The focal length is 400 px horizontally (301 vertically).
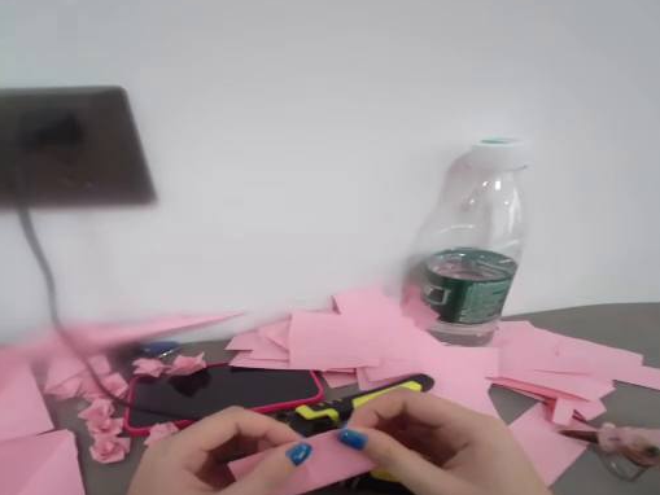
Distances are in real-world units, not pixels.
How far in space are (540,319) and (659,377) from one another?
0.11 m

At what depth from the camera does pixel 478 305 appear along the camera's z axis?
12.01 inches

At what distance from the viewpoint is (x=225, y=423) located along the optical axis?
0.604 feet

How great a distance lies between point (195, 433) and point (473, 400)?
0.22 meters

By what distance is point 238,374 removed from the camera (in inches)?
12.69

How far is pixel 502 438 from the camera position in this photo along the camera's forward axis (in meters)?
0.18

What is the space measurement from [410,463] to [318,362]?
0.15 meters

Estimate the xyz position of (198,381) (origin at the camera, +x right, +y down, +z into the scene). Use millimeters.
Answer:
(-115, 154, 321)

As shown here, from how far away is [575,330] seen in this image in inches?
15.46

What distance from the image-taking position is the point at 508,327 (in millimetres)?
395

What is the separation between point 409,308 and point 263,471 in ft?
0.70

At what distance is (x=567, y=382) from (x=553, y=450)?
70 mm

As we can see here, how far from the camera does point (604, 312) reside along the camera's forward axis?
43.2 cm

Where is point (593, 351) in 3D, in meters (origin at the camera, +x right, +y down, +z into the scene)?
(0.222, 0.119, 0.356)

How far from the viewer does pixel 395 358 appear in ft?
1.04

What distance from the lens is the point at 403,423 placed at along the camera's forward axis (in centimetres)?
22.4

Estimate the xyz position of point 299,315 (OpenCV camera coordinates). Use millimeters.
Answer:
(-27, 81, 352)

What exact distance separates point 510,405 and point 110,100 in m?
0.37
